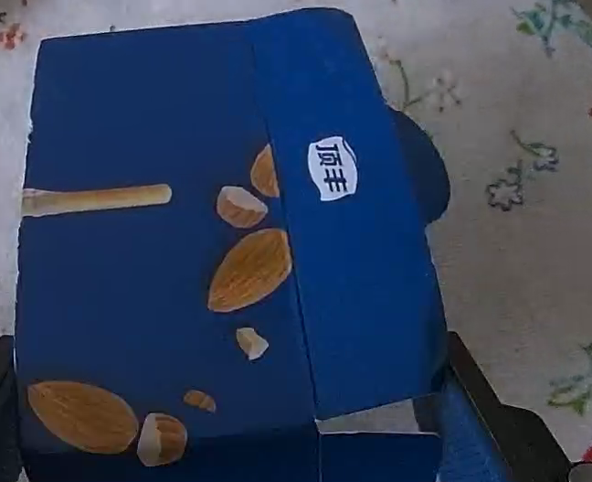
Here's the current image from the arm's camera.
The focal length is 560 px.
Comparing how far the spot at (453, 45) and the spot at (165, 97) are from the camera, the farther is the spot at (453, 45).
Measured point to point, the spot at (453, 45) and the spot at (56, 374) are 5 inches apart.
The spot at (153, 352) is at a depth of 4 inches.
In camera coordinates, the spot at (584, 179) has a depth of 6 inches.
Between the spot at (477, 341) and the spot at (92, 478), the one closer to the camera is the spot at (92, 478).
As far as I can tell, the spot at (56, 374) is 4 inches from the camera.
Between the spot at (92, 478) and the spot at (584, 179), the distance is 5 inches.
